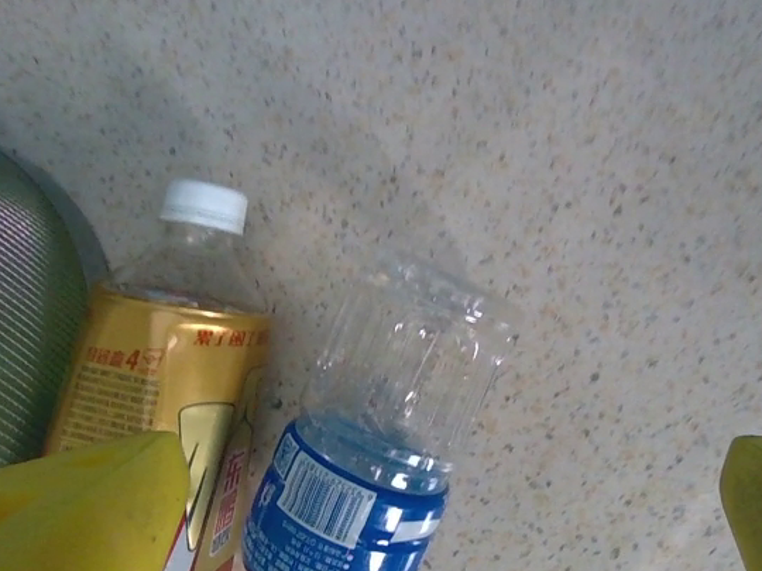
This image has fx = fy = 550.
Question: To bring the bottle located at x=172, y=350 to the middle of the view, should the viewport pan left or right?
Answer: left

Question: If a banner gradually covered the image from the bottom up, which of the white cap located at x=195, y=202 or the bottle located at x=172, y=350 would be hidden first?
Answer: the bottle

